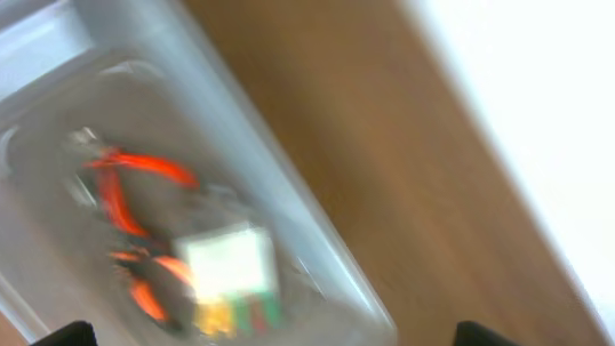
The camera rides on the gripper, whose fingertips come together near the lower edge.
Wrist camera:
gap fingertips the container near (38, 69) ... 28.1 centimetres
